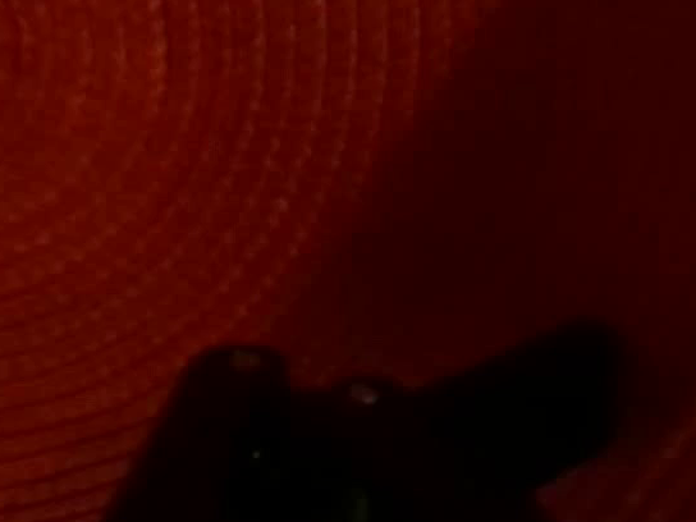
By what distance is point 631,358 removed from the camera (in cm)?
13.2

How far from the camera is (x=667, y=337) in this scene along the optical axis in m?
0.13

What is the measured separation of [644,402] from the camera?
0.406 ft

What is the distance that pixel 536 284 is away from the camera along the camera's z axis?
0.16 m

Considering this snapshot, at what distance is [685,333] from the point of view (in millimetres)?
132
